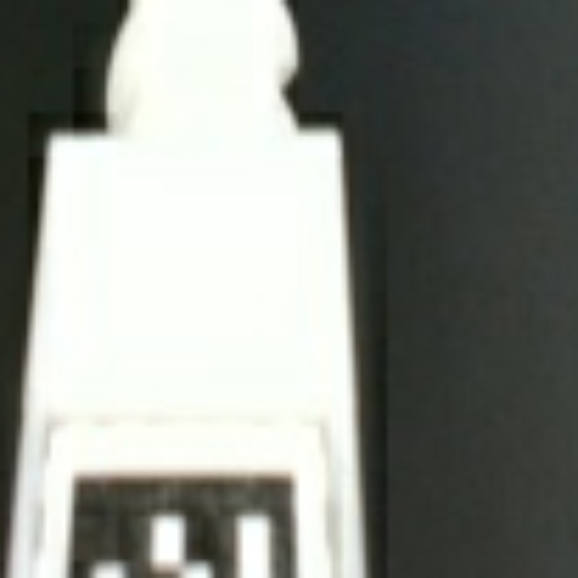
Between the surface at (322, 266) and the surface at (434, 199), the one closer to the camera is the surface at (322, 266).
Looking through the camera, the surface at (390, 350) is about 4.7 inches away.
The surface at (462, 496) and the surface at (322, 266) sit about 1.4 inches from each other.
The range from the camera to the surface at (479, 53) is 5.4 inches.
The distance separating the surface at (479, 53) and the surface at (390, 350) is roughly 1.4 inches.
